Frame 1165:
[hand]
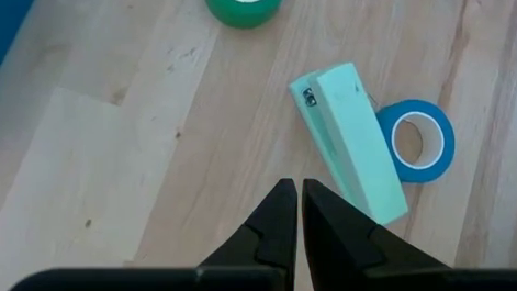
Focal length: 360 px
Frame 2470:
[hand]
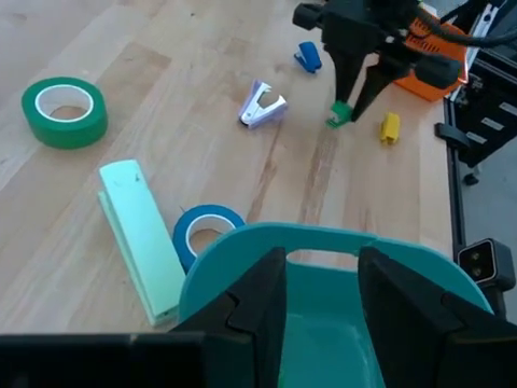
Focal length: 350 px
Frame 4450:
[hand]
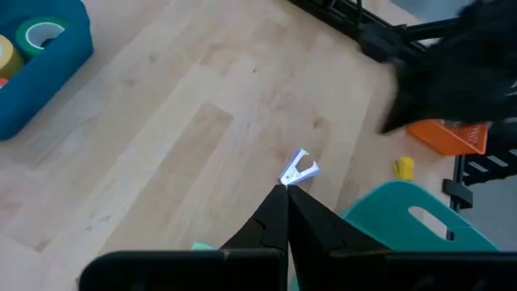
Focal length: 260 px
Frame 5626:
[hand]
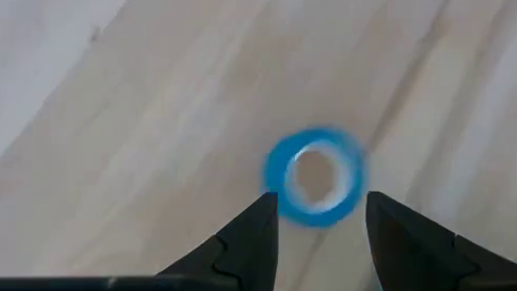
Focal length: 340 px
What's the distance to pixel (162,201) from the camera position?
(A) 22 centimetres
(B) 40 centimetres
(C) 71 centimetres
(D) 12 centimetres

(A)

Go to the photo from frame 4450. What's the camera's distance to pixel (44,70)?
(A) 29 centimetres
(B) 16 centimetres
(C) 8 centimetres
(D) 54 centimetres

(A)

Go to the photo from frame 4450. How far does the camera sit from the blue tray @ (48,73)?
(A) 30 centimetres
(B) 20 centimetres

(A)

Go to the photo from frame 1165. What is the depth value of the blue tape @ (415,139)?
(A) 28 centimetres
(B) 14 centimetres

(A)

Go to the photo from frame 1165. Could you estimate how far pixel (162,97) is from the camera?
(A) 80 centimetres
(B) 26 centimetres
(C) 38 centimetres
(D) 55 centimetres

(B)

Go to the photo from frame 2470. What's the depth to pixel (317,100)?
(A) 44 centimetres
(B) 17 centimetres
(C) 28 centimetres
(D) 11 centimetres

(A)

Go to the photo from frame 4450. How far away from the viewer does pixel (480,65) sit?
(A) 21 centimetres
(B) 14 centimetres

(A)

